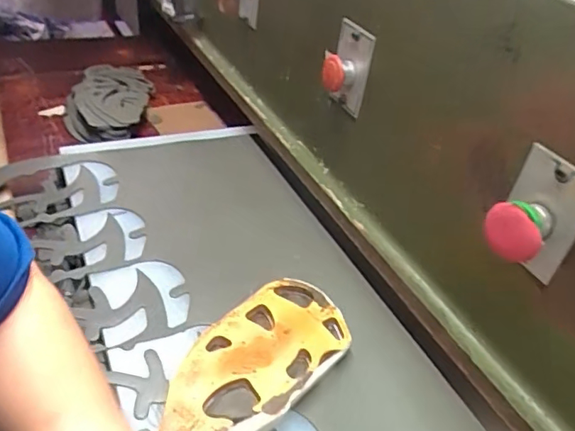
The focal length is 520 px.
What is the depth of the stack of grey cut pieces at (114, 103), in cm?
87.9
